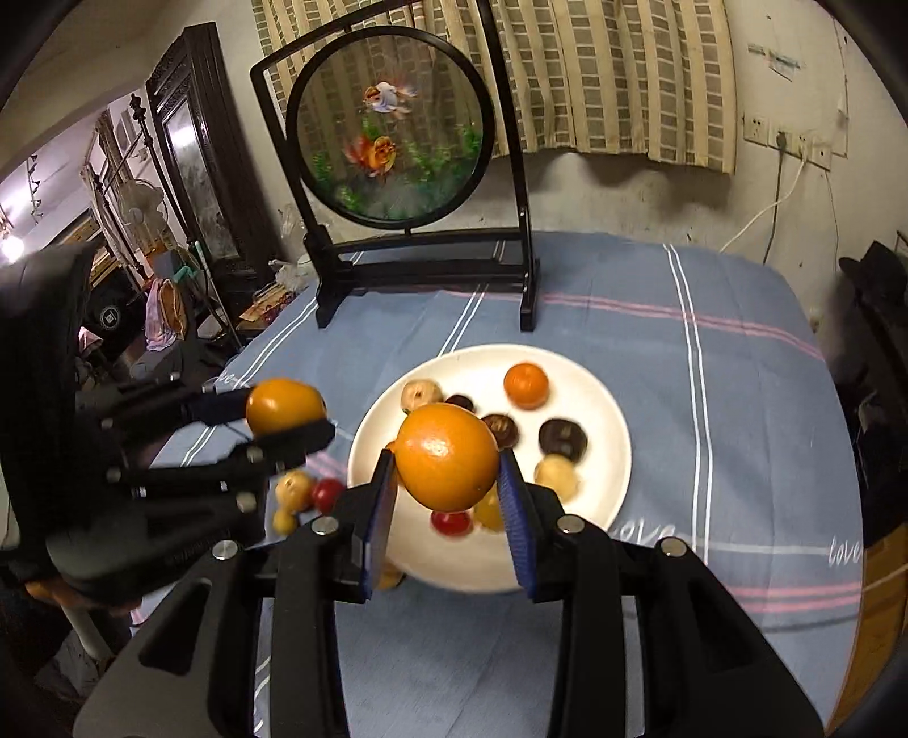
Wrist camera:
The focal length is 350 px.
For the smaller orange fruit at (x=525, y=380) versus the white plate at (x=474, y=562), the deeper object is the smaller orange fruit.
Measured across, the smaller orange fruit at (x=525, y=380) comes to 4.4 centimeters.
